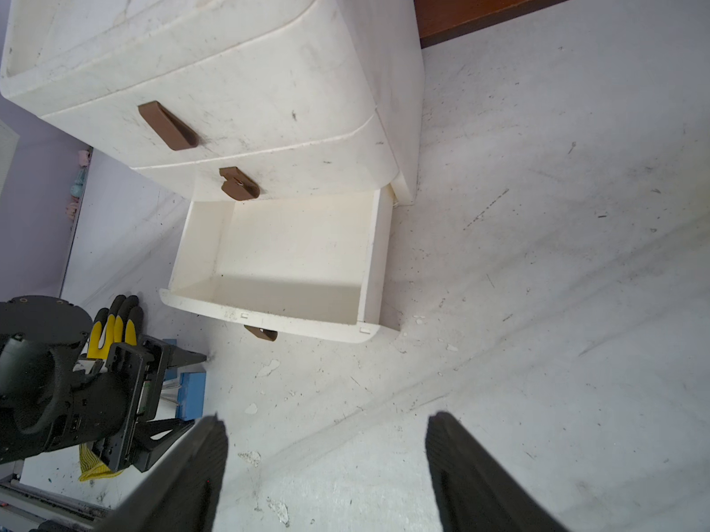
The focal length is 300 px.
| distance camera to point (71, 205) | 25.2 in |
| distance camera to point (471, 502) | 2.9 in |
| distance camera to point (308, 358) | 13.2 in |
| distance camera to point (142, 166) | 10.2 in |
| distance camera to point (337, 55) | 5.7 in |
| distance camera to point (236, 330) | 14.7 in |
